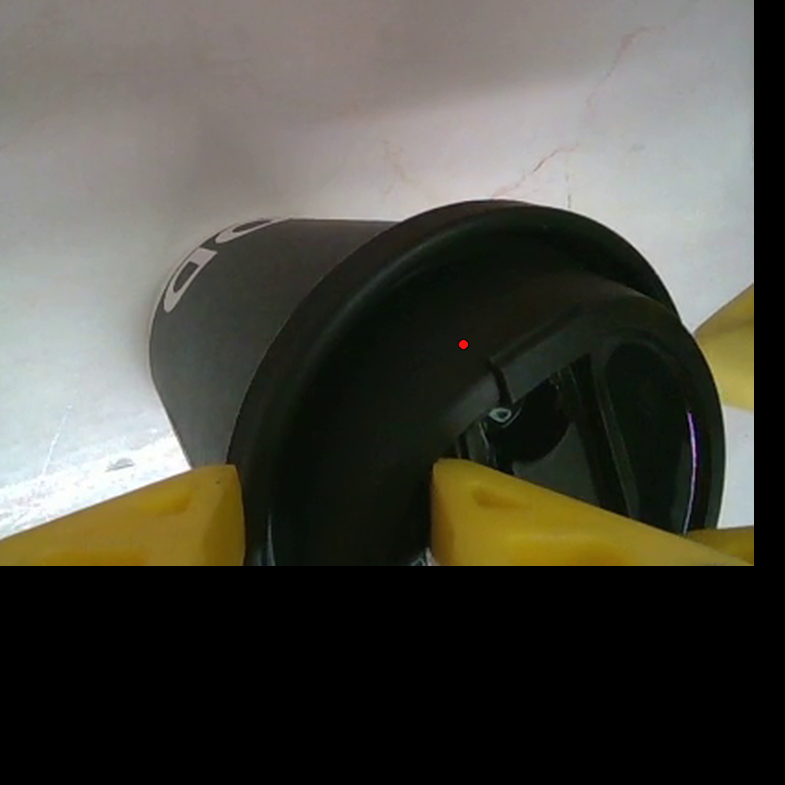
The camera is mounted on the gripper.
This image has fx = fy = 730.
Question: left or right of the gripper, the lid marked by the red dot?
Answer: For the lid marked by the red dot, it's right.

